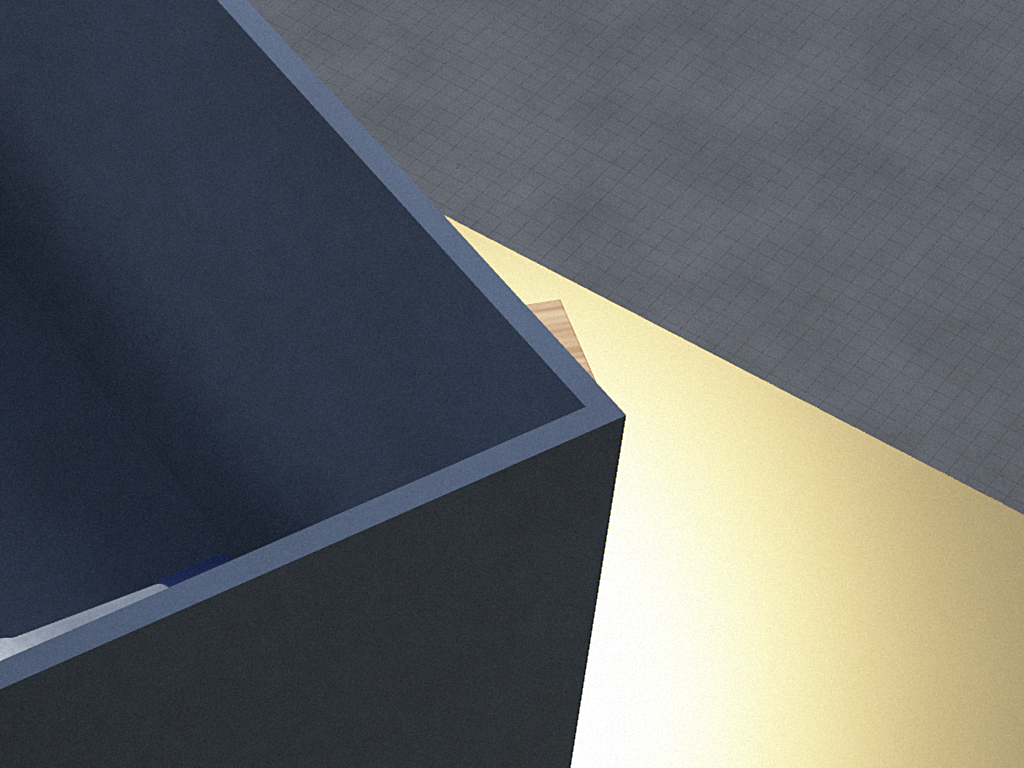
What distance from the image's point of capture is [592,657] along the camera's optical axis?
86.1cm

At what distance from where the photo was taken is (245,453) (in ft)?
2.76

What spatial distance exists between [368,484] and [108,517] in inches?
4.50

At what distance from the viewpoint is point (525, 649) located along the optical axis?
28.29 inches

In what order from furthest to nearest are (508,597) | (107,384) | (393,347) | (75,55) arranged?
(107,384) > (75,55) > (393,347) > (508,597)

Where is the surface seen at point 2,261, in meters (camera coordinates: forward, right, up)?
(0.936, -0.137, 0.033)

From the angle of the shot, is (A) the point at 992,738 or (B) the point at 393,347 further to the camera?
(A) the point at 992,738

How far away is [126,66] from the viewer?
81.7 cm

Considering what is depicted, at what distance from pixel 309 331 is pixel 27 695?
174 mm

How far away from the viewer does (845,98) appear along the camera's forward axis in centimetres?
226.1

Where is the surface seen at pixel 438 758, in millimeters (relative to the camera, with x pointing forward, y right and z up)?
(727, -15, -78)

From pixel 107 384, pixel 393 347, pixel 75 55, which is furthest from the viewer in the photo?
pixel 107 384

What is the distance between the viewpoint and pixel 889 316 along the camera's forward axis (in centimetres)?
212.1

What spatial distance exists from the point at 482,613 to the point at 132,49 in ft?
0.61

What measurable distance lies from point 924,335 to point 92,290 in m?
1.28

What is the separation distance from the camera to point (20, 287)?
93.0cm

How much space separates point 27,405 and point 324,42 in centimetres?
137.4

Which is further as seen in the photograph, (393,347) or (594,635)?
(594,635)

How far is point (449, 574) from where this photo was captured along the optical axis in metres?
0.68

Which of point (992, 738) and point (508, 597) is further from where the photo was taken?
point (992, 738)

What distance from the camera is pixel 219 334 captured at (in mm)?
827

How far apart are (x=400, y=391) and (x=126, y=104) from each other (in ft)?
0.39

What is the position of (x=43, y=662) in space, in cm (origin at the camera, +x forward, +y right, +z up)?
(62.7, -8.4, -5.0)
